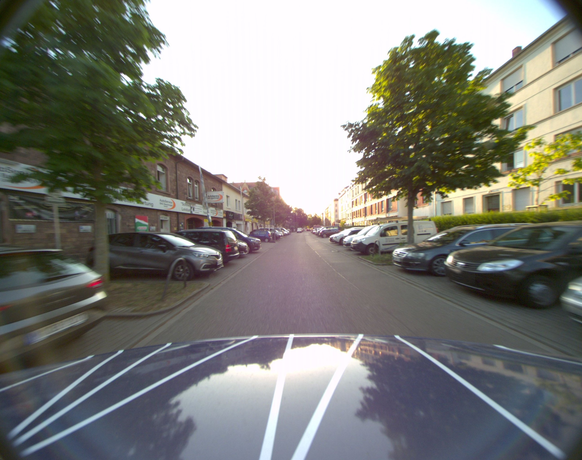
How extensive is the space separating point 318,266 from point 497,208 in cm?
1985

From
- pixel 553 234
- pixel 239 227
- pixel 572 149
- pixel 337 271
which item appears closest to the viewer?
pixel 553 234

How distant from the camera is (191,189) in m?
19.6

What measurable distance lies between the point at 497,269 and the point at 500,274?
0.34ft

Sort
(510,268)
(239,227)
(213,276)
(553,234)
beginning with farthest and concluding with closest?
(239,227) > (213,276) > (553,234) > (510,268)

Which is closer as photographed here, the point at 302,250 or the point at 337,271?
the point at 337,271

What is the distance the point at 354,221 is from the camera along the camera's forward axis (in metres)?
66.0

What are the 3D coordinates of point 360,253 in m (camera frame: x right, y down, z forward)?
(3.74, 1.17, 11.23)

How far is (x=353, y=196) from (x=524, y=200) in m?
51.9

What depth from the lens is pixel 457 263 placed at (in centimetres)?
481

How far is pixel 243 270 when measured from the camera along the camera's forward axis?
8861mm

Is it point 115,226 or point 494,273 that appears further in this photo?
point 115,226

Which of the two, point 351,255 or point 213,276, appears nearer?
point 213,276

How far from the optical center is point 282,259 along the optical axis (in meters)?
11.4

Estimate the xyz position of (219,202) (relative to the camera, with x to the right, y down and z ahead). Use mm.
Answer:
(-7766, -3165, 21960)

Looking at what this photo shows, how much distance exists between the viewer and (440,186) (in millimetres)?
7609

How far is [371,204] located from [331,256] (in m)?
40.5

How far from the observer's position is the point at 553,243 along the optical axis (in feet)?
15.3

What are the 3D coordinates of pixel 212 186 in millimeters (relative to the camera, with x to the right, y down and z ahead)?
(-9191, -5271, 23701)

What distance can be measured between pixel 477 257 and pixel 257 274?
21.2 feet

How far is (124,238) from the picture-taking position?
6461 mm

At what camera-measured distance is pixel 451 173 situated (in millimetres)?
7700

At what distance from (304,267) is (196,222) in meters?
16.6
